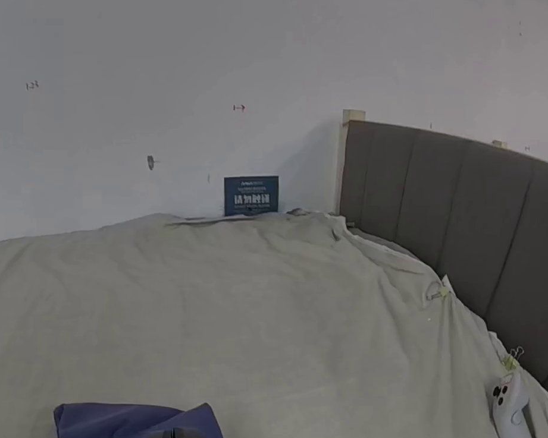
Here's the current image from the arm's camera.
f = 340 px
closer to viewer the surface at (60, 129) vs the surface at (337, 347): the surface at (337, 347)
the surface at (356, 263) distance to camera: 0.685 m
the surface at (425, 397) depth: 0.366 m
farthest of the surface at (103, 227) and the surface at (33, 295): the surface at (103, 227)
